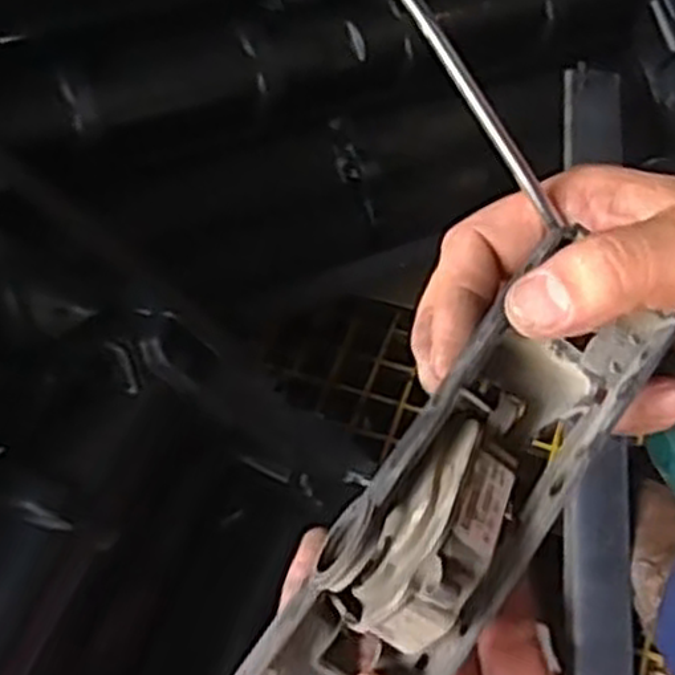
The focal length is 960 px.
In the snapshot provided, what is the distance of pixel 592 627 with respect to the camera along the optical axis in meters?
0.806

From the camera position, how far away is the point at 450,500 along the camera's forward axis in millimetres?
280

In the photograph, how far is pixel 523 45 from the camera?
3.334 feet

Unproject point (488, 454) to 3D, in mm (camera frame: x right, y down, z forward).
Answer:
(46, 34, 297)

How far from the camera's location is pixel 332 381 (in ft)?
3.274

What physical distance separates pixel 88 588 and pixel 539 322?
2.139ft

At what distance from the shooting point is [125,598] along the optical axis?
0.848 m

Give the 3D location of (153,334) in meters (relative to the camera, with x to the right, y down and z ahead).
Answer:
(-0.132, -0.005, 0.724)

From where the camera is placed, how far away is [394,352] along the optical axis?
3.264 ft

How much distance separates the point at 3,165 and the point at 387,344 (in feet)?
1.566

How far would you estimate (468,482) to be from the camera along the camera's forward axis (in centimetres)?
28.7

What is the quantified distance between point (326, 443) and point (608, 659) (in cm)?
28.8

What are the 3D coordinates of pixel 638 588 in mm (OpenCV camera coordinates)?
(251, 204, 815)

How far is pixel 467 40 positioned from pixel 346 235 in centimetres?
24.8

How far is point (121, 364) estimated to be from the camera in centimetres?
71.5

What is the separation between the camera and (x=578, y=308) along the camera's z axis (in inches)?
10.56
